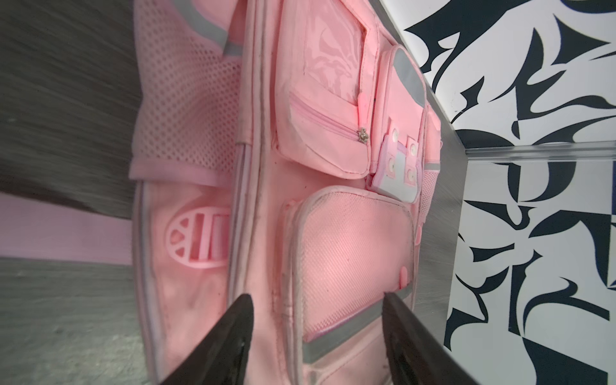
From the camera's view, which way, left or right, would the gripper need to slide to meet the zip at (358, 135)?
right
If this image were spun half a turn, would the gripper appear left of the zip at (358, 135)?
no
